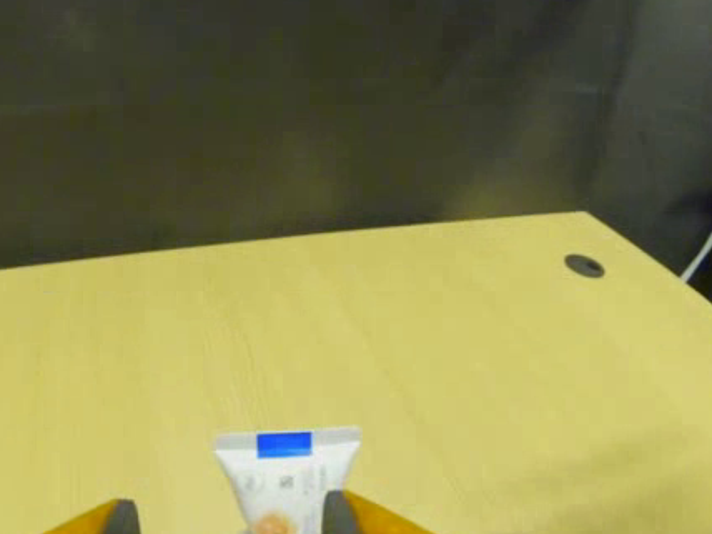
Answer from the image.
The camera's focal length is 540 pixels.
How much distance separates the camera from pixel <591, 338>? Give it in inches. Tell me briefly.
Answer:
Approximately 21.0 inches.
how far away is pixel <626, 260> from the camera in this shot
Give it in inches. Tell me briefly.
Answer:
Around 28.3 inches.
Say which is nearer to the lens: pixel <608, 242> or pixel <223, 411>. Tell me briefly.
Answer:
Should be pixel <223, 411>.
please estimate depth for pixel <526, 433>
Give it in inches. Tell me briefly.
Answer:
Estimated at 15.7 inches.
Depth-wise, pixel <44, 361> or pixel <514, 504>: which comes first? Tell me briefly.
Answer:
The closer one is pixel <514, 504>.
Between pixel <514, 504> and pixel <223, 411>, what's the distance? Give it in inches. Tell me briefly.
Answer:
It's about 9.4 inches.
